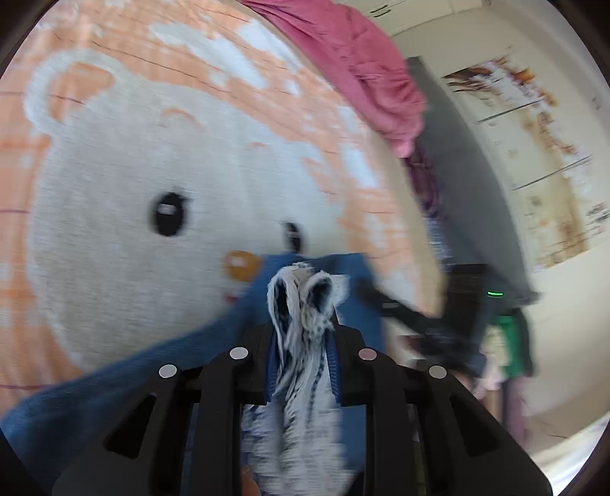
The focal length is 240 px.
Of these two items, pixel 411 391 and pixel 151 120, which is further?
pixel 151 120

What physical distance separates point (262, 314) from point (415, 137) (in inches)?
58.12

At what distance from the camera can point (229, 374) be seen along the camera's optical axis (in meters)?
0.064

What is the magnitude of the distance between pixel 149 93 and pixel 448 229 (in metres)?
1.493

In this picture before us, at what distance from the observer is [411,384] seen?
6.4cm

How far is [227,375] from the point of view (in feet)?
0.209

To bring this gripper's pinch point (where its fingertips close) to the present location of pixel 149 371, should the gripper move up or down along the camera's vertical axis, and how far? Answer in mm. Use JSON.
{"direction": "down", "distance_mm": 19}

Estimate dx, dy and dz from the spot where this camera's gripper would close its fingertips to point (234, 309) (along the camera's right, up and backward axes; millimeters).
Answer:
(-41, -1, -5)

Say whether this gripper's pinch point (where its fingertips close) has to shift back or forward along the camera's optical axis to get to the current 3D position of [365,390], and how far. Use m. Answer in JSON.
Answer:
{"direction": "back", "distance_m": 0.065}

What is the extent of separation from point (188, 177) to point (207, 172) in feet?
0.058

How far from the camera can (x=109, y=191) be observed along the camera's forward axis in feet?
0.303

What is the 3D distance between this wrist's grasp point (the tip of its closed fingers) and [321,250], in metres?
0.116

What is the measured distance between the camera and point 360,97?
63.4cm

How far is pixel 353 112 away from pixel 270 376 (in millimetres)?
650

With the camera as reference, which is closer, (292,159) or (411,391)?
(411,391)

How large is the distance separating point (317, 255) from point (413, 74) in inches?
85.01

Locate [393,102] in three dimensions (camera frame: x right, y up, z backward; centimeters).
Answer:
(33.1, 54.6, -68.2)

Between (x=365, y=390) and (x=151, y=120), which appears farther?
(x=151, y=120)

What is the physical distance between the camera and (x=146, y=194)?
0.112 m

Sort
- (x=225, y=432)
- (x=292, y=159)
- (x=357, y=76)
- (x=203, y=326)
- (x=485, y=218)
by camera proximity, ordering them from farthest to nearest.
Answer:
(x=485, y=218), (x=357, y=76), (x=292, y=159), (x=203, y=326), (x=225, y=432)

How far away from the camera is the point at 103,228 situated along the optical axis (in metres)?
0.087

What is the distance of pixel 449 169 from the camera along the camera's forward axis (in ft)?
4.114

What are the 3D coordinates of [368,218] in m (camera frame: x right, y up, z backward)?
(0.109, 0.055, -0.378)

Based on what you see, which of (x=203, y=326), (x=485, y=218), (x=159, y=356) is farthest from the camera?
(x=485, y=218)

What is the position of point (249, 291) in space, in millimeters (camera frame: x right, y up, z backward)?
(-36, -26, -151)

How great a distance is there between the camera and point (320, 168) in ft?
0.955

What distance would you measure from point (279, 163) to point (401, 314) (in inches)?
7.40
